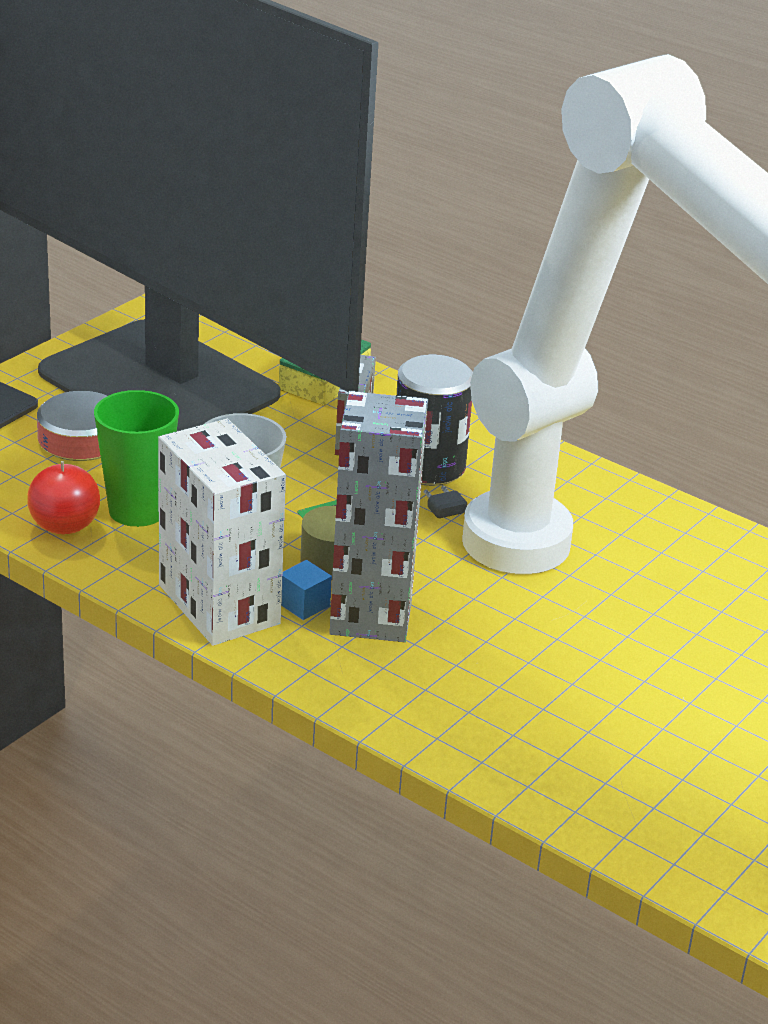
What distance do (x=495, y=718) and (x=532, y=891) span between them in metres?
0.976

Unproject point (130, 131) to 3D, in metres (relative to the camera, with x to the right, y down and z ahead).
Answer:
(-0.248, -0.373, 1.950)

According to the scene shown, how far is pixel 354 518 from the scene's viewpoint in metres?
1.669

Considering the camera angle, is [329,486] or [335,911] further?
[335,911]

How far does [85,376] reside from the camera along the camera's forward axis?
2.069 m

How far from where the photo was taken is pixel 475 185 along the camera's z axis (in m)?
4.413

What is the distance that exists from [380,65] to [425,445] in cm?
324.6

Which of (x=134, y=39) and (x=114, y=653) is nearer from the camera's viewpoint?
(x=134, y=39)

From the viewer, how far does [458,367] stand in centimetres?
192.5

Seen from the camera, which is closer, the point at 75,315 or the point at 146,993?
the point at 146,993

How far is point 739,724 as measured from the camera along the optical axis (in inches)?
65.66

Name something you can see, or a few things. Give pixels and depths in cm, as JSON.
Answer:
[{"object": "monitor", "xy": [196, 183], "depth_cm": 191.0}, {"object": "box", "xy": [221, 530], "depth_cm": 165.3}]

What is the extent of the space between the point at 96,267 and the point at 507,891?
1863 mm

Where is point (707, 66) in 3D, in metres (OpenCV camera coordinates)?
(0.832, -1.145, 5.116)

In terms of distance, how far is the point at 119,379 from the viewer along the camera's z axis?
6.784ft

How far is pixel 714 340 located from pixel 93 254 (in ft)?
6.663

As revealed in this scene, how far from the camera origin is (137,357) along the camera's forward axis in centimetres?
210.9

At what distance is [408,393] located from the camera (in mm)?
1901
